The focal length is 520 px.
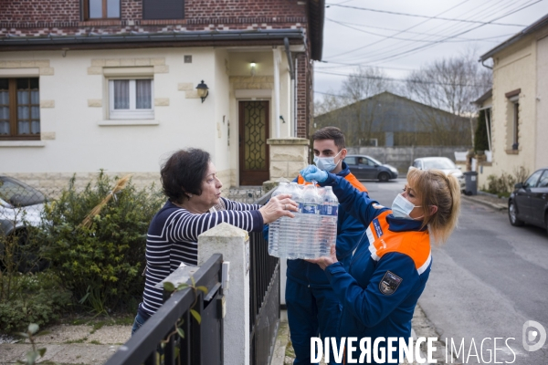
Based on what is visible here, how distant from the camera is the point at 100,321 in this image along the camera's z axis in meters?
5.60

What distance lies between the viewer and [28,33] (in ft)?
52.0

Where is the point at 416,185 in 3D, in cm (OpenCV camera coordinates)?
(76, 2, 274)

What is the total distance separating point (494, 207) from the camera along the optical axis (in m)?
18.5

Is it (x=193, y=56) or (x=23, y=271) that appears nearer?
(x=23, y=271)

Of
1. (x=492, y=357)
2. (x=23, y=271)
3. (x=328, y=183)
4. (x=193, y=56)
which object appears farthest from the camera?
(x=193, y=56)

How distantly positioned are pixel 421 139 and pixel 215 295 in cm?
5080

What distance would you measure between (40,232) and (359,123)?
4398 cm

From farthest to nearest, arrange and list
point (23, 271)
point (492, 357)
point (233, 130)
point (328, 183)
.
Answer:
1. point (233, 130)
2. point (23, 271)
3. point (492, 357)
4. point (328, 183)

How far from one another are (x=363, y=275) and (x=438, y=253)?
27.8ft

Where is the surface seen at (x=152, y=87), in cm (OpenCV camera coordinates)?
(-328, -259, 1396)

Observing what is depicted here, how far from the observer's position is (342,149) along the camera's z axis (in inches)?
158

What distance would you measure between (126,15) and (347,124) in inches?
1372

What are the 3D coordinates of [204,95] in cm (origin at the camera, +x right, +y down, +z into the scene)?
(-180, -225, 1327)

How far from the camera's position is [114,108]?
13984 millimetres

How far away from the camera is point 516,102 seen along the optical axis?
21.9 metres

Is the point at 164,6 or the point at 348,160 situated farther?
the point at 348,160

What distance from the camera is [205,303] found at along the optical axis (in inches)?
77.5

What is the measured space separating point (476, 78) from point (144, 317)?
161 feet

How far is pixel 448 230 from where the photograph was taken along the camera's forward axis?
2746 mm

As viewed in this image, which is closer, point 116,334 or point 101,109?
point 116,334

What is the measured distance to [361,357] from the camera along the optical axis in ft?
9.23

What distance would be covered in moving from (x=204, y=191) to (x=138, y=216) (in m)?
3.23
